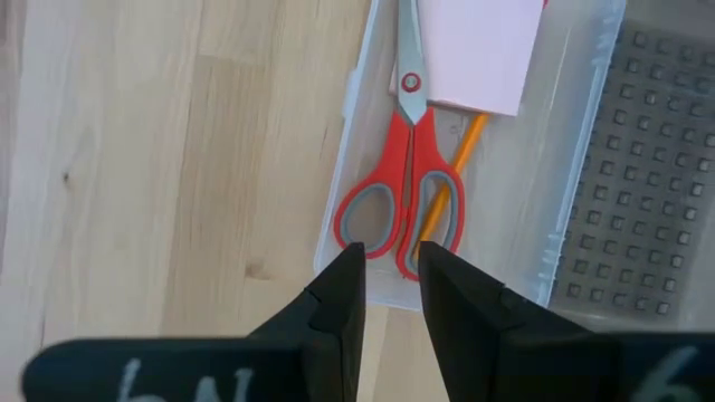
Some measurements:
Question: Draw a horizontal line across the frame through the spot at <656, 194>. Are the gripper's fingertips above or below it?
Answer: below

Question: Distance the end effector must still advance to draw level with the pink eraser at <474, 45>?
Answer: approximately 136 millimeters

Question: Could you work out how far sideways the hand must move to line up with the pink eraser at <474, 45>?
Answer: 59 millimeters right

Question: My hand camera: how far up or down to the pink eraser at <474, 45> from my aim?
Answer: 66 millimeters up

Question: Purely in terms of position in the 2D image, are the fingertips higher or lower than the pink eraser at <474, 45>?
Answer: lower

